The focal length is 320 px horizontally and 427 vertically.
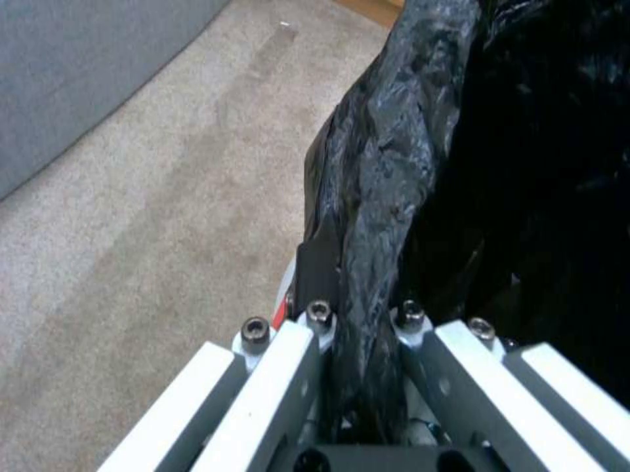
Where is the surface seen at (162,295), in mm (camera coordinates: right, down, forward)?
(-194, 57, 401)

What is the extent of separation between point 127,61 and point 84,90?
0.084 metres

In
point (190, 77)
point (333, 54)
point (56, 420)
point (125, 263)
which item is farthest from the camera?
point (333, 54)

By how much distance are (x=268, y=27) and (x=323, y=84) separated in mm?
191

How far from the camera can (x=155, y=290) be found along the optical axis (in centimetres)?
40.2

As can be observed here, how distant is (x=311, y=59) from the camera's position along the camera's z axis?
2.416 feet

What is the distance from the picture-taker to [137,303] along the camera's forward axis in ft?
1.277

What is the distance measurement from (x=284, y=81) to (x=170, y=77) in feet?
0.731

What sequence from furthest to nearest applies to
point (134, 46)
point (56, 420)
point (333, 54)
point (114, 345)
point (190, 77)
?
point (333, 54) → point (190, 77) → point (134, 46) → point (114, 345) → point (56, 420)

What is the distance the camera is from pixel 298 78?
2.260 feet

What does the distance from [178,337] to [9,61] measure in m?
0.307

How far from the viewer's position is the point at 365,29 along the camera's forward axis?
869mm

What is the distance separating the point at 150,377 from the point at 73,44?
1.151 feet

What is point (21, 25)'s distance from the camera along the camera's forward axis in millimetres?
362

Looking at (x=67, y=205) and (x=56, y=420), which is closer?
(x=56, y=420)

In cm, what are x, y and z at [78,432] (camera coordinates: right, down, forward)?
(-24.0, 14.9, 31.7)

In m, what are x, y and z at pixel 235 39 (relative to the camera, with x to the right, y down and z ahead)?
(-0.180, -0.328, 0.705)

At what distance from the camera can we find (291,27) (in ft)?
2.568

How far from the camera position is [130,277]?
0.403 meters

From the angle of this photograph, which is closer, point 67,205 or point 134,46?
point 67,205

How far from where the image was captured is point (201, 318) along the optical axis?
0.399 m

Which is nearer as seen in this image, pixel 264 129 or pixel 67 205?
pixel 67 205

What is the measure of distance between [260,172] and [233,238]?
0.375 ft
